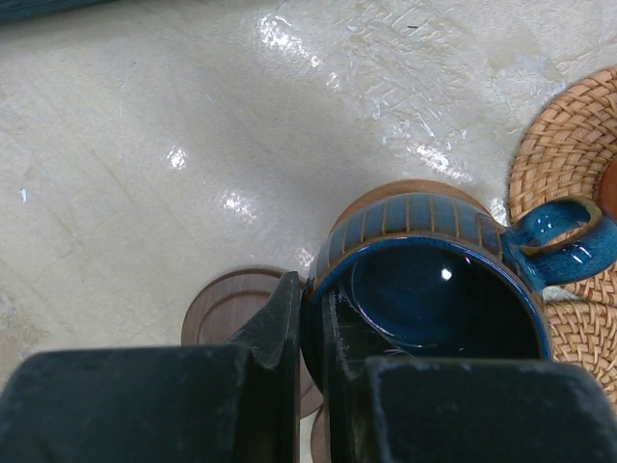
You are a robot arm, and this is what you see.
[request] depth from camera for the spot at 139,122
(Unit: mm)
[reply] About 196 mm
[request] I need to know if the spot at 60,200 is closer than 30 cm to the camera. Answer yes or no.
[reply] Yes
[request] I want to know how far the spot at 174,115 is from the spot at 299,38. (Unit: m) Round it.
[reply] About 0.07 m
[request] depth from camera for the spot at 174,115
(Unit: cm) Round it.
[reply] About 19 cm
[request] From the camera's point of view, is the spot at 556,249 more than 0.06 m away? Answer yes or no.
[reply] Yes
